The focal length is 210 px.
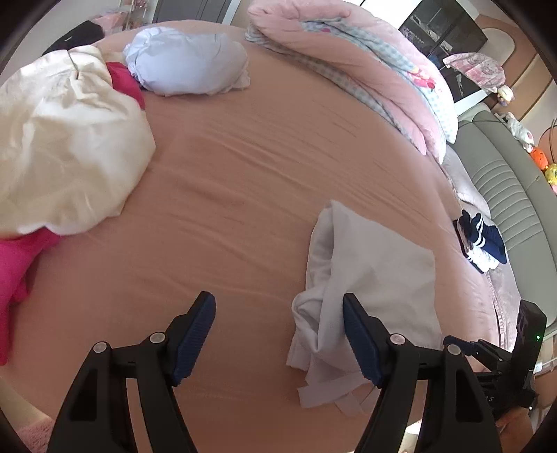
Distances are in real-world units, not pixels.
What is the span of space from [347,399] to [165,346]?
0.154 meters

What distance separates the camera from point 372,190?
306 mm

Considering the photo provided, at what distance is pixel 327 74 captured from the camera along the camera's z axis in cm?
59.1

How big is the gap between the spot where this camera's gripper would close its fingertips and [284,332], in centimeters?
3.9

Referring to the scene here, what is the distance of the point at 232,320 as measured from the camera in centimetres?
13.8

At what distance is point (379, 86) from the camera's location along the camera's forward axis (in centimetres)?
51.6

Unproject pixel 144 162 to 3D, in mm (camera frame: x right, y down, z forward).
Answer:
(-107, -62, 144)

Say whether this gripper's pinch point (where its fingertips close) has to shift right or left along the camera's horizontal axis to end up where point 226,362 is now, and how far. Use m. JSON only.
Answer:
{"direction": "left", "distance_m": 0.032}

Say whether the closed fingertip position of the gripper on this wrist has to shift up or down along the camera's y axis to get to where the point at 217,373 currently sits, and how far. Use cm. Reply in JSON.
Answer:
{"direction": "down", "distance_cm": 5.2}

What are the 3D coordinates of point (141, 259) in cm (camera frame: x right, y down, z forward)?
(-9.4, 1.5, 12.9)

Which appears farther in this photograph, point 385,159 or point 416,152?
point 416,152

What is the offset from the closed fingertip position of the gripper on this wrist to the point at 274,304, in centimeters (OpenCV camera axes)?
(-0.1, 1.5, 2.5)

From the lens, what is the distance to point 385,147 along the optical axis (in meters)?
0.457

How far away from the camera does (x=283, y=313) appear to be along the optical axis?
6.08 inches

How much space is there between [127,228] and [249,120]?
21.5 centimetres

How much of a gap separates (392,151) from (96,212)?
23.51 inches

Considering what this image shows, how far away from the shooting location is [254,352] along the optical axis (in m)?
0.131

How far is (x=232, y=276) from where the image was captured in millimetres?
153

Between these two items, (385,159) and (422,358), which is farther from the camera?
(385,159)

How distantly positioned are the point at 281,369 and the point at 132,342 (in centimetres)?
10.3

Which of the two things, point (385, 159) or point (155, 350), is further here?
point (385, 159)

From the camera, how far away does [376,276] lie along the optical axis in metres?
0.150

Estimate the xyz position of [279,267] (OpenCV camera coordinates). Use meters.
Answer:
(0.004, 0.024, 0.173)

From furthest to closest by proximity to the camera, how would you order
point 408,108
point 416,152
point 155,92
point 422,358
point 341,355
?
1. point 416,152
2. point 408,108
3. point 155,92
4. point 341,355
5. point 422,358

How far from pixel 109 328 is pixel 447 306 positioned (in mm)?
440

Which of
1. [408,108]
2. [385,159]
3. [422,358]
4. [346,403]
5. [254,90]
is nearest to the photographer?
[422,358]

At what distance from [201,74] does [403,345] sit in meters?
0.323
